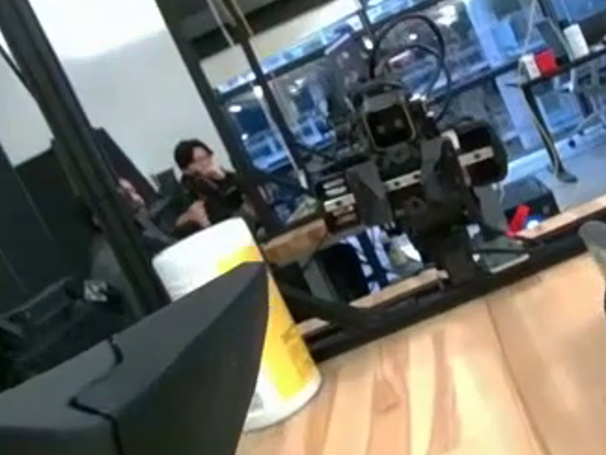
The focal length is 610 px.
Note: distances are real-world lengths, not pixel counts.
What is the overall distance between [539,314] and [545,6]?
4.33 metres

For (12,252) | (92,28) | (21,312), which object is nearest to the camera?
(21,312)

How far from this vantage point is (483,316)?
668 millimetres

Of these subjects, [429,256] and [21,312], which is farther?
[21,312]

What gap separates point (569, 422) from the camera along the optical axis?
430 mm

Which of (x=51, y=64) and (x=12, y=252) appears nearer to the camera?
(x=51, y=64)

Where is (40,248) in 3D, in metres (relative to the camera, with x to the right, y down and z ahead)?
(-1.393, 0.109, 3.507)

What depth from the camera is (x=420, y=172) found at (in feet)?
1.88

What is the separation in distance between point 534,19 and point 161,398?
15.884ft

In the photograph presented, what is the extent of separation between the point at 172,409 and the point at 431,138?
0.54m

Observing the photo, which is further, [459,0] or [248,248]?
[459,0]

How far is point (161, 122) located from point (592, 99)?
3.08 m

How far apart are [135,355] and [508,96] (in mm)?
4764

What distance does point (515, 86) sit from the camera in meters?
4.36

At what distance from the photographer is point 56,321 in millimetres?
973

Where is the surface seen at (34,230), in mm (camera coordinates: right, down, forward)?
(-1437, 8, 3538)

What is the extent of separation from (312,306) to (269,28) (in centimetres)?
430.9

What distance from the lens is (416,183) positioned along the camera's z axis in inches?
22.75

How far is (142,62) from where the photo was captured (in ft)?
13.49

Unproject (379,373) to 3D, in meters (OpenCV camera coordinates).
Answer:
(0.085, 0.159, 0.668)

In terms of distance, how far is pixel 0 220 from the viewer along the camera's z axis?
336.0cm

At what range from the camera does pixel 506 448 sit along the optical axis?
0.44m

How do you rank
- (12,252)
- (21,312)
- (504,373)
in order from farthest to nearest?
1. (12,252)
2. (21,312)
3. (504,373)
